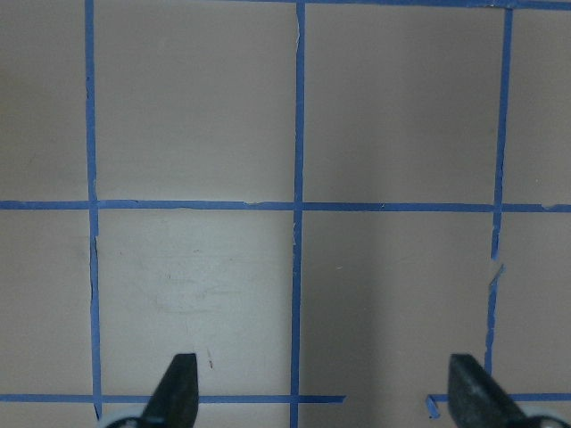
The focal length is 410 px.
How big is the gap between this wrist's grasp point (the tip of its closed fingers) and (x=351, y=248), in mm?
345

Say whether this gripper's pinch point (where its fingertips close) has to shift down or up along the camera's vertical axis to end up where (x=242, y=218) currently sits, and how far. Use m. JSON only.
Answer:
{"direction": "up", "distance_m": 0.054}

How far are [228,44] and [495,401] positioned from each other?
45.7cm

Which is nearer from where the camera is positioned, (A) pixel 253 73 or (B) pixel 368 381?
(A) pixel 253 73

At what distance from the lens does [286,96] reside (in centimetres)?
48.2

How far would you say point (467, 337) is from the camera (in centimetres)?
51.2

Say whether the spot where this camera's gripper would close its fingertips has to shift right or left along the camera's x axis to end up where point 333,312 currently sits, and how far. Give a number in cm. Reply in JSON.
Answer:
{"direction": "right", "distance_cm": 4.3}

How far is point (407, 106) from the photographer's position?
0.487 m

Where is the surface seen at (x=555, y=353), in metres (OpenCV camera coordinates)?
(0.336, 0.173, 0.517)

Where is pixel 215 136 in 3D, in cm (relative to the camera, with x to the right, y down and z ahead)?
(-8.5, -9.2, 48.4)

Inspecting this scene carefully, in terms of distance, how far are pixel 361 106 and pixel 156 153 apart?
24.6 cm

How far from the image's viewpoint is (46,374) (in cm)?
50.0

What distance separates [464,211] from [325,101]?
0.700ft

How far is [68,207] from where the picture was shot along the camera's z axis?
1.592 feet

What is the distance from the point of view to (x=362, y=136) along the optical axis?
0.488 m

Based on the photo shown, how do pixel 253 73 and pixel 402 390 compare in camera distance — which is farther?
pixel 402 390

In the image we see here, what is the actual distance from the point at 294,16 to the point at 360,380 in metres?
0.442

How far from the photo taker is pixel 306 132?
48.6 centimetres

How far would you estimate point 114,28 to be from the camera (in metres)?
0.470

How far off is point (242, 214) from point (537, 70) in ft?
1.276

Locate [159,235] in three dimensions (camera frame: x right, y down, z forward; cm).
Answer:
(-15.2, 2.4, 49.1)

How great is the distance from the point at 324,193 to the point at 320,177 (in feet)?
0.064

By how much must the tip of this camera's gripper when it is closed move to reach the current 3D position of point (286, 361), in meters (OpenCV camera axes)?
(-0.014, 0.121, 0.347)

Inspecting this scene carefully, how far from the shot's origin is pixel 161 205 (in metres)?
0.488
